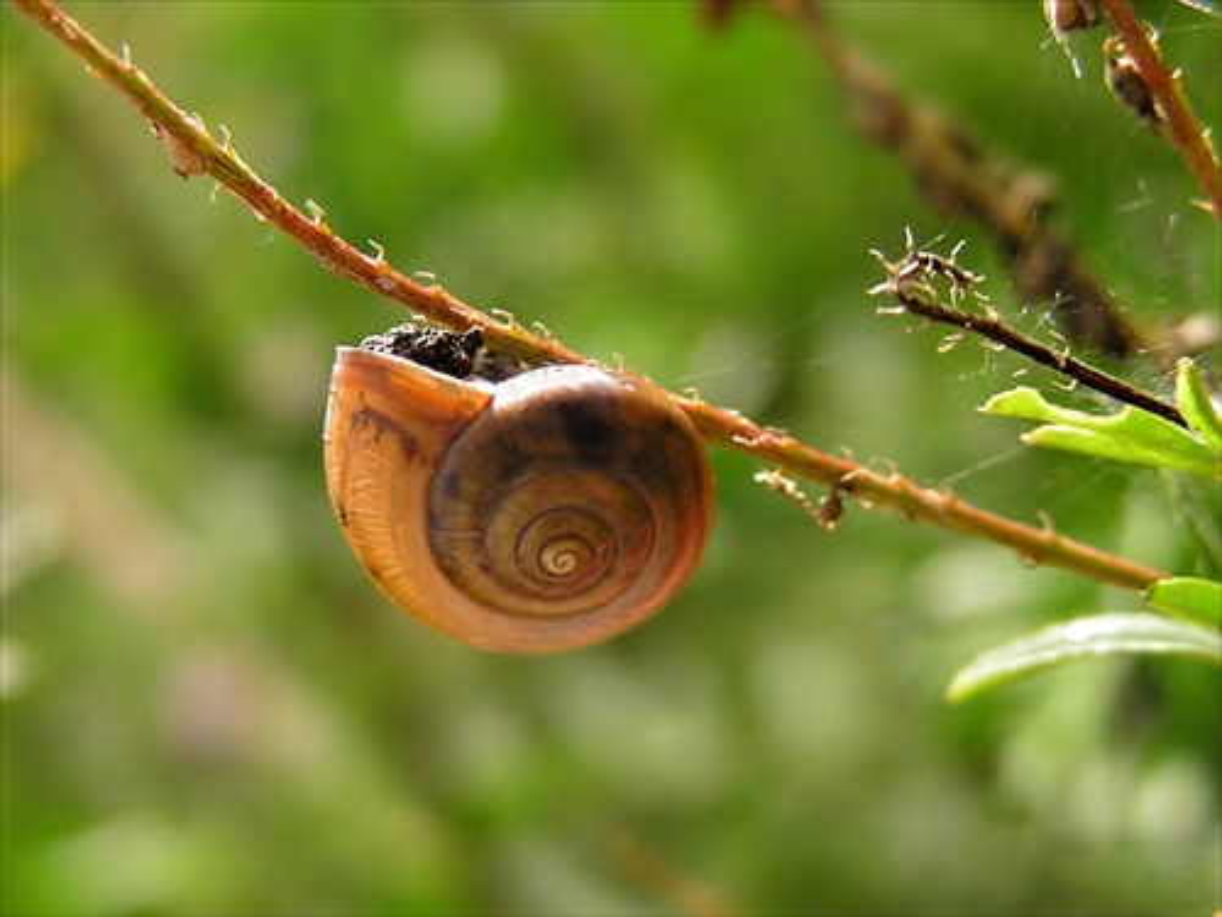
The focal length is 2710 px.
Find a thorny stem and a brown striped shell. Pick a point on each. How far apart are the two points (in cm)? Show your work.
Thorny stem: at (1015, 341), depth ~ 10.0 cm
Brown striped shell: at (516, 500), depth ~ 10.5 cm
Offset in the image plane ~ 1.9 cm
Depth offset = 10.5 - 10.0 = 0.5 cm
Straight-line distance = sqrt(offset in the image plane**2 + depth offset**2) = sqrt(1.9**2 + 0.5**2) = 2.0 cm
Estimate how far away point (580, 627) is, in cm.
10.9
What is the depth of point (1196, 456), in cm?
10.2
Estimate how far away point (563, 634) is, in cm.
10.9
